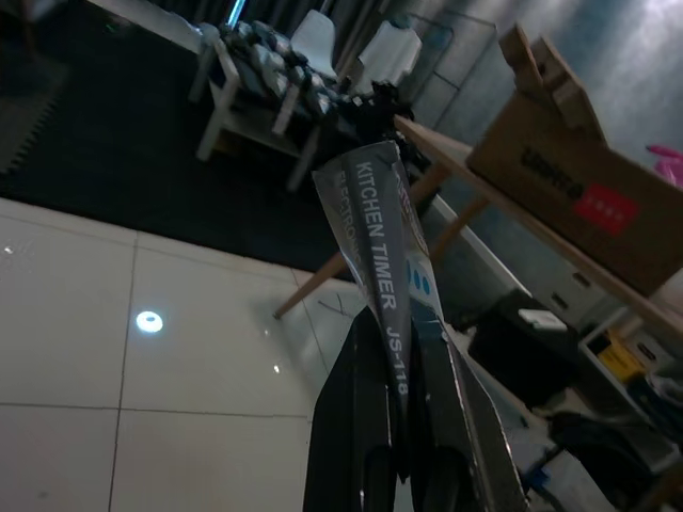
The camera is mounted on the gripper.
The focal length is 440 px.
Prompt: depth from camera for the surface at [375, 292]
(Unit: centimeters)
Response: 8.3 centimetres

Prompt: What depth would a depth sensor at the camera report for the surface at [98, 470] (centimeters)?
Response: 82.5 centimetres

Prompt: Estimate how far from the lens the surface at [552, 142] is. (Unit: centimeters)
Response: 92.7 centimetres

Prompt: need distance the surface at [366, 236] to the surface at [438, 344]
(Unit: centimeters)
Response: 2.4 centimetres

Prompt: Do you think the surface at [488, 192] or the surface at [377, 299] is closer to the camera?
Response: the surface at [377, 299]

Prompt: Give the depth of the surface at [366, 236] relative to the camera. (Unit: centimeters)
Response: 8.5 centimetres

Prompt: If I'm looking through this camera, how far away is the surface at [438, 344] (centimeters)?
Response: 7.9 centimetres

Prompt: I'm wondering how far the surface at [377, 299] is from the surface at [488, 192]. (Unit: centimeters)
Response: 94.7 centimetres

